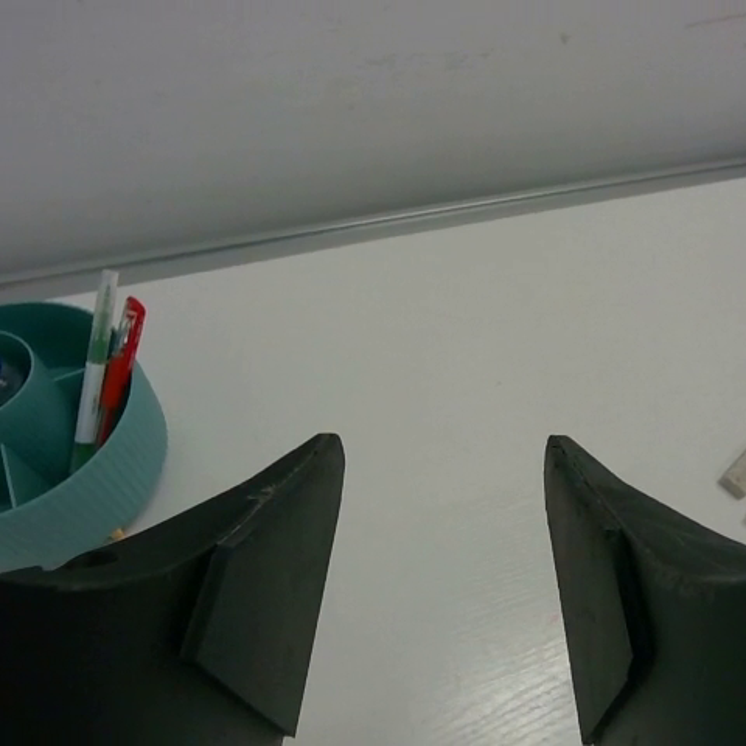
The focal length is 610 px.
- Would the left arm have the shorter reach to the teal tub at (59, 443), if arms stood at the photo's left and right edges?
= yes
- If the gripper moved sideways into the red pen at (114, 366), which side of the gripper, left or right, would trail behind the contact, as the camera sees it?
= right
